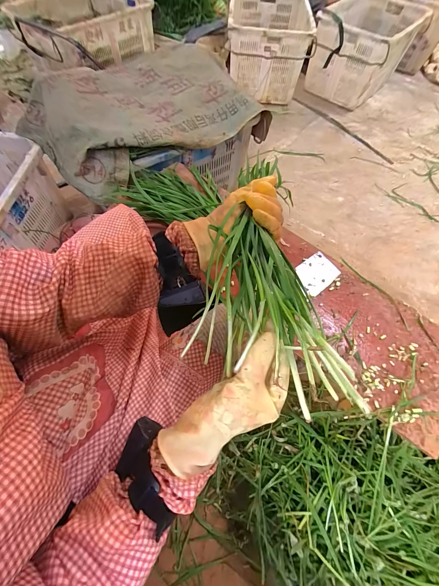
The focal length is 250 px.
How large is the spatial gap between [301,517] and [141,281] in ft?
1.974

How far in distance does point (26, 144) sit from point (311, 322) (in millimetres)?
1128

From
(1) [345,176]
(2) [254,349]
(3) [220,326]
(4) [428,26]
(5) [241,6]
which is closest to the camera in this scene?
(2) [254,349]

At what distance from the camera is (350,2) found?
55.26 inches

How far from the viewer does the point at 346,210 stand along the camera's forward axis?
122.8 cm

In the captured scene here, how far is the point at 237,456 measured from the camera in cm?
67.7

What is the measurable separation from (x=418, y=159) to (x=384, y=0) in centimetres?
110.8

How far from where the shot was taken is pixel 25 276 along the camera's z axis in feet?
0.876

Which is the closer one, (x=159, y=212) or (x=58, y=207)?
(x=159, y=212)

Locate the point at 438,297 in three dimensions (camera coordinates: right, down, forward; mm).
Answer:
(924, 19, 1049)

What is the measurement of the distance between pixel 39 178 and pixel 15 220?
191 millimetres

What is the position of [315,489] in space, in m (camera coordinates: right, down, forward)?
(0.213, 0.435, 0.552)

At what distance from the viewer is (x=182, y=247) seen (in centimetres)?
31.6

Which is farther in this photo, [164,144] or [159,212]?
[164,144]

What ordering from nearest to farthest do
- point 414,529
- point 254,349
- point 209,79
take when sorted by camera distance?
point 254,349
point 414,529
point 209,79

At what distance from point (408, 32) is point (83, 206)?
6.625ft

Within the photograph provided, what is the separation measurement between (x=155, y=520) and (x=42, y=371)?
0.752ft

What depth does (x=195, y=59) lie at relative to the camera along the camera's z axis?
87.5cm

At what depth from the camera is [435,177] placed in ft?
4.541

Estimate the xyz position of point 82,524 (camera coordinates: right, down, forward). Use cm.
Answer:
(-13.3, 22.4, 24.1)

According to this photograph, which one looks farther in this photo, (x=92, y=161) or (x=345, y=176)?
(x=345, y=176)

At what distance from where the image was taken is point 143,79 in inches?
33.72

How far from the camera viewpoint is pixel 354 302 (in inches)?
23.21
